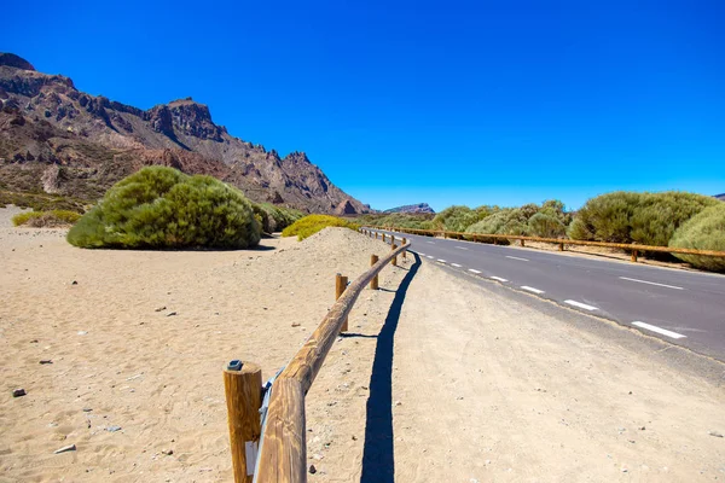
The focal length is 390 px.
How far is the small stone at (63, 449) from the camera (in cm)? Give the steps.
Endpoints: (54, 452), (76, 446)
Actual span ≈ 16.4 cm
Apparent span = √((76 - 54)² + (452 - 446)²) = 23 px
Distance = focal length × actual span / apparent span = 390 × 16.4 / 23 = 278.1 cm
